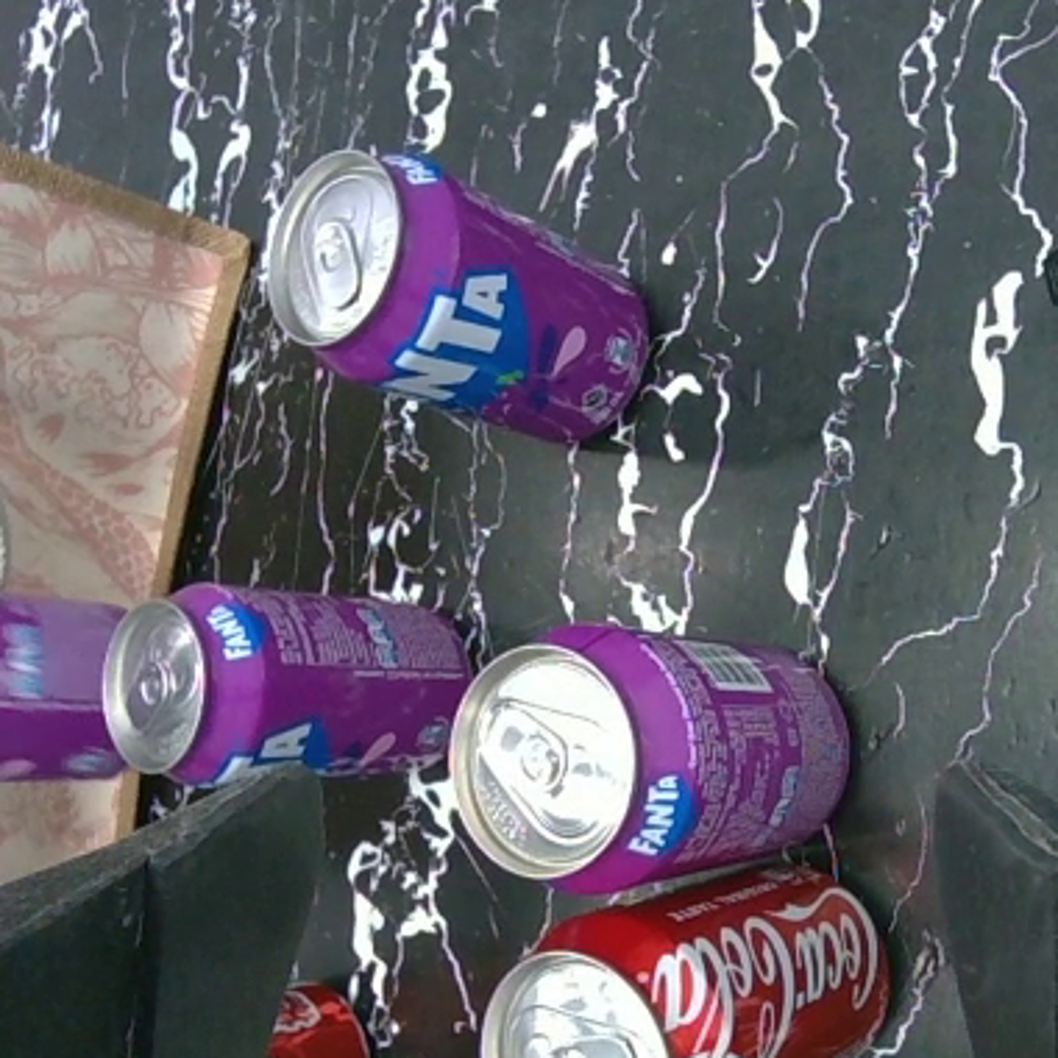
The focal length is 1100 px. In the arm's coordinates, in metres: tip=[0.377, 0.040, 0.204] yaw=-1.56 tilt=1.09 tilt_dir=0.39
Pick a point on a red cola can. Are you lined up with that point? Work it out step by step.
Red cola can: at (664, 1023)
Going straight down, the gripper lands at: (1022, 770)
Error right in the picture ≈ -0.047 m
Error up in the picture ≈ -0.054 m
Picture right, in the arm's axes = (cos(yaw), sin(yaw)) = (cos(-1.56), sin(-1.56)) = (0.011, -1.000)
Picture up, in the arm's axes = (-sin(yaw), cos(yaw)) = (1.000, 0.011)
Move = error right × picture right + error up × picture up = -0.047 × (0.011, -1.000) + (-0.054) × (1.000, 0.011) = (-0.055, 0.046) m
Goal = tip + move = (0.377, 0.040) + (-0.055, 0.046) = (0.322, 0.086) m
Distance to move = √((-0.055)² + 0.046²) = 0.072 m
Lined up (within 0.02 m)? 0.072 ≥ 0.02, so no
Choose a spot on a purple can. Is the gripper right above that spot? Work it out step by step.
Purple can: at (427, 293)
Going straight down, the gripper lands at: (1022, 770)
Error right in the picture ≈ -0.125 m
Error up in the picture ≈ 0.127 m
Picture right, in the arm's axes = (cos(yaw), sin(yaw)) = (cos(-1.56), sin(-1.56)) = (0.011, -1.000)
Picture up, in the arm's axes = (-sin(yaw), cos(yaw)) = (1.000, 0.011)
Move = error right × picture right + error up × picture up = -0.125 × (0.011, -1.000) + 0.127 × (1.000, 0.011) = (0.126, 0.126) m
Goal = tip + move = (0.377, 0.040) + (0.126, 0.126) = (0.503, 0.166) m
Distance to move = √(0.126² + 0.126²) = 0.178 m
Lined up (within 0.02 m)? 0.178 ≥ 0.02, so no
